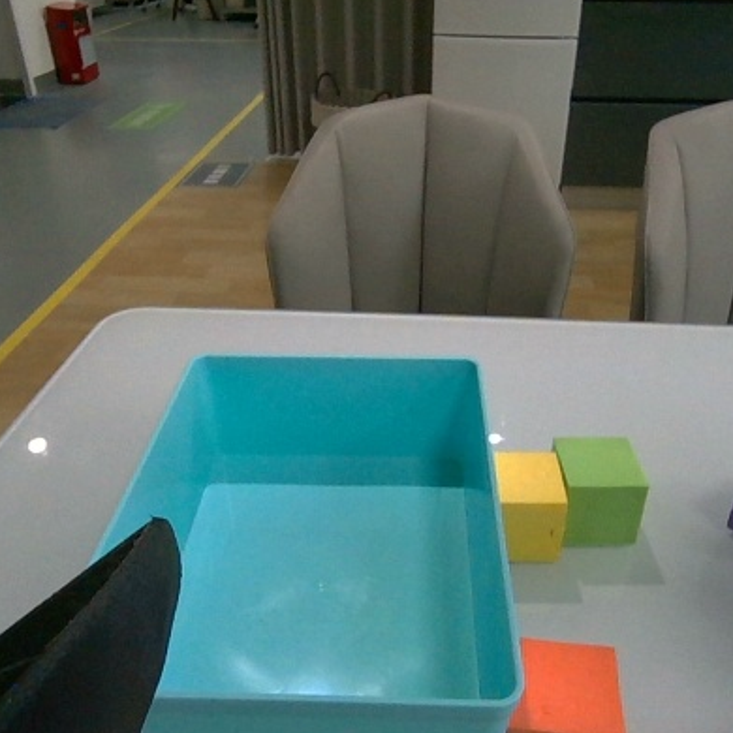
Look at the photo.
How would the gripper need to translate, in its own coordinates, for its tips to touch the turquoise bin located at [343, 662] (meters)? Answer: Left by 0.047m, down by 0.325m, forward by 0.255m.
